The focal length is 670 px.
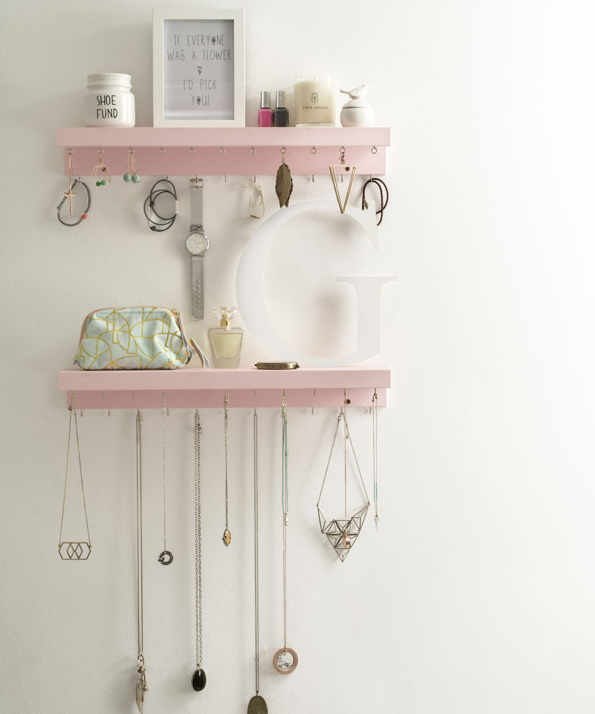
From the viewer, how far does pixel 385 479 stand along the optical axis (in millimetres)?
1391

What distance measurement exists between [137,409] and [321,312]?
1.38 feet

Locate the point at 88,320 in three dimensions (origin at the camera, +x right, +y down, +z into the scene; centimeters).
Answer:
(-39, -7, 125)

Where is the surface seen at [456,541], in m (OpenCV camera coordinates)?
(0.33, 0.38, 1.40)

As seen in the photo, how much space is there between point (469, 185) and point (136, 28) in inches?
28.8

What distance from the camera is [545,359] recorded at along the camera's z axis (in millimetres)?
1397

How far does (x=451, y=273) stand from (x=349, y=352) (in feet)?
0.87

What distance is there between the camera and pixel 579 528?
141 cm

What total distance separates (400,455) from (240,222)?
578 mm

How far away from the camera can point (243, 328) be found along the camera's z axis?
1.36 meters

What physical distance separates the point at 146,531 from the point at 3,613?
1.10ft

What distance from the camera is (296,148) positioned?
4.29 feet

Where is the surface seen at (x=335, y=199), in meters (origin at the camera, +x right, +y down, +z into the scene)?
(0.08, -0.32, 1.36)

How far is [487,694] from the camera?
1.41 m

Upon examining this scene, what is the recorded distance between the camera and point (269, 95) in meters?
1.30

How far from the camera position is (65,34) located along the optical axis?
4.34ft

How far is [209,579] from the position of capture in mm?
1385

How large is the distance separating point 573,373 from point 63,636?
1.18 m
